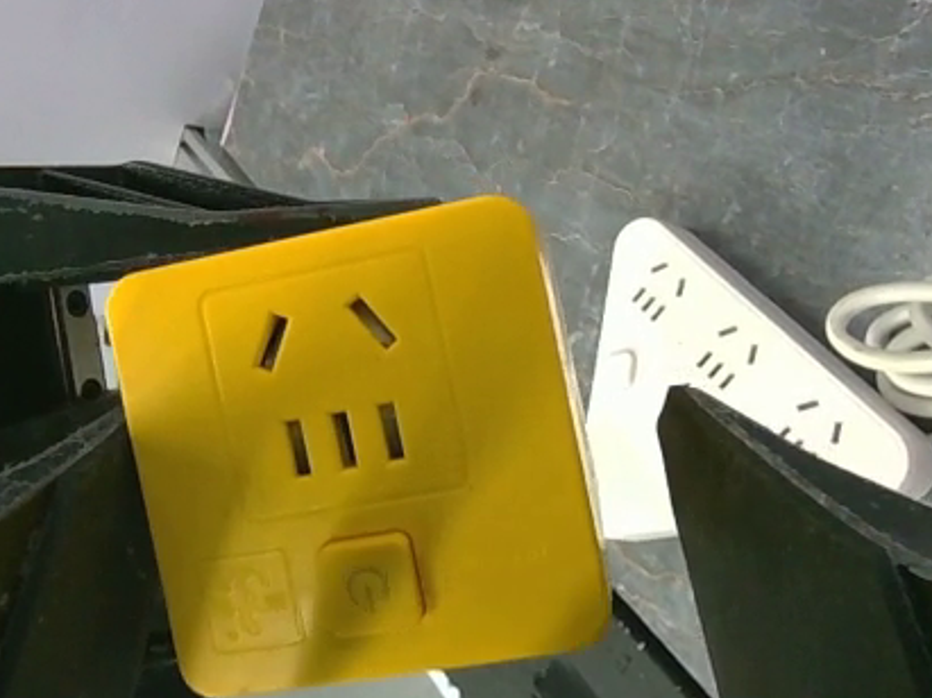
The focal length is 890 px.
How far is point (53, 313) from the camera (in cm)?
19.0
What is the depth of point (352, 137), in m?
0.602
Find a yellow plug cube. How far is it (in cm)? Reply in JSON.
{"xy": [352, 397], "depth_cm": 11.5}
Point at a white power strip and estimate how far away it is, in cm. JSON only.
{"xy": [683, 322], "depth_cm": 35.5}
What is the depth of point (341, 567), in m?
0.116
